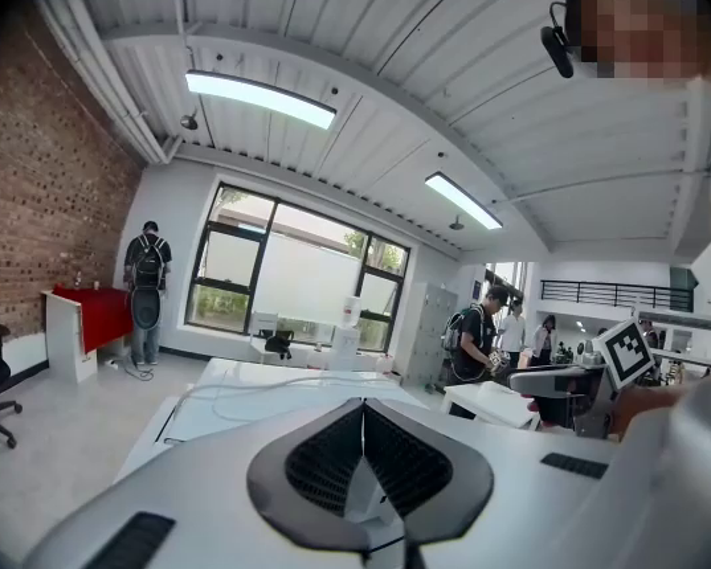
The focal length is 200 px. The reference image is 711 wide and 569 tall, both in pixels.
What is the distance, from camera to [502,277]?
5.31 meters

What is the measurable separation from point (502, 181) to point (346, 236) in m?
2.45

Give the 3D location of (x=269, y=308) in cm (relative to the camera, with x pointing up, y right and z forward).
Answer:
(-37.2, -135.2, 298.9)

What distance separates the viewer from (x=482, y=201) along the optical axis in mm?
2285

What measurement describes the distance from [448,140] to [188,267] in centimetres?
334.9

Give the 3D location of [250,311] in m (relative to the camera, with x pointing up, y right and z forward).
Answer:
(-0.400, -1.612, 2.868)

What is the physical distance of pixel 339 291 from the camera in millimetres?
3434

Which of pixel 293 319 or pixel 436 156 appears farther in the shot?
pixel 293 319

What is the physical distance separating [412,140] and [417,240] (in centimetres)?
217.3

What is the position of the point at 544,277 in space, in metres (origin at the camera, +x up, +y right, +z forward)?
(0.373, 6.426, 5.266)

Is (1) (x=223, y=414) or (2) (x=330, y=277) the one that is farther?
(2) (x=330, y=277)

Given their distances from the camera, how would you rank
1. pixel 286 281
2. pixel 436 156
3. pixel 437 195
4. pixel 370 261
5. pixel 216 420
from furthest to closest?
1. pixel 370 261
2. pixel 286 281
3. pixel 437 195
4. pixel 436 156
5. pixel 216 420

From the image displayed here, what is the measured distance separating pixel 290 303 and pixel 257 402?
2.99 metres

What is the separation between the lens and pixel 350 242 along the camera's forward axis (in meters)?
3.50

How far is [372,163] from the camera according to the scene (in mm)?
2248

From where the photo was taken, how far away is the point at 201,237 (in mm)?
2549

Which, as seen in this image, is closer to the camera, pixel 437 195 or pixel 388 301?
pixel 437 195

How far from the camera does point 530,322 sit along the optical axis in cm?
531.8

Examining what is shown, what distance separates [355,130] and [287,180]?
1352 millimetres

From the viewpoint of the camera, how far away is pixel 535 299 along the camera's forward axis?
5.34 meters

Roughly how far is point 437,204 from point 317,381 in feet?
9.88

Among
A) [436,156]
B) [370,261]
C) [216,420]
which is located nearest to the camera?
[216,420]

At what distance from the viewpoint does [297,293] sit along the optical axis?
3.15 meters
